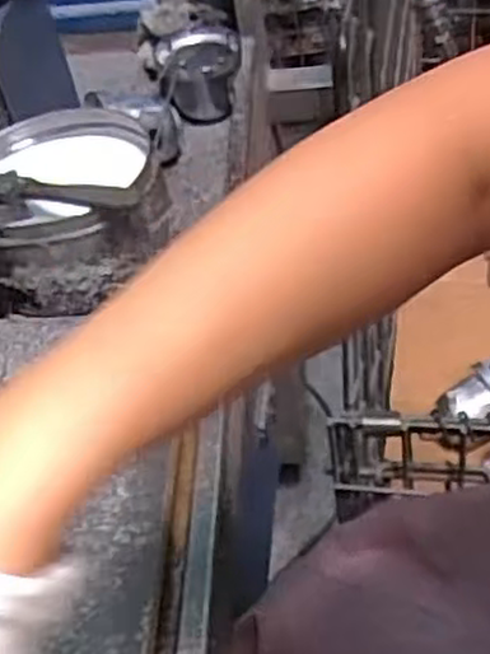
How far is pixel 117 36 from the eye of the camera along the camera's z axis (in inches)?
42.44

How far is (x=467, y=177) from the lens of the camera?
0.307 meters

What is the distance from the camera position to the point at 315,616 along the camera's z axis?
0.537 m

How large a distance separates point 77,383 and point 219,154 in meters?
0.716

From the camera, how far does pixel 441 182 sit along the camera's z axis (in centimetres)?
30.4

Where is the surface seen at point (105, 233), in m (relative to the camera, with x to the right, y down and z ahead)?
(-0.095, -0.065, 0.628)

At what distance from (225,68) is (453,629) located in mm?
627

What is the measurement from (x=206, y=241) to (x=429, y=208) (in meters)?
0.078

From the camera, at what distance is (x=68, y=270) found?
64.4cm

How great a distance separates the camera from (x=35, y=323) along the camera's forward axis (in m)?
0.632

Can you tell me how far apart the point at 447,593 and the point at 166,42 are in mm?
668

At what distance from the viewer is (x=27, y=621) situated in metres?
0.233

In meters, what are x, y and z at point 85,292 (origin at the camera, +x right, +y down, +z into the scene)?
(-0.111, -0.026, 0.655)

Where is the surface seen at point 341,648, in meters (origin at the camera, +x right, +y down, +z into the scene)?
(0.056, 0.181, 0.516)

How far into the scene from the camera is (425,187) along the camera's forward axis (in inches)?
11.88

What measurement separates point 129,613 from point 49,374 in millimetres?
255

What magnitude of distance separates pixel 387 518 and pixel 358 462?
255mm

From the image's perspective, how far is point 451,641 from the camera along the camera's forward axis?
1.669 ft
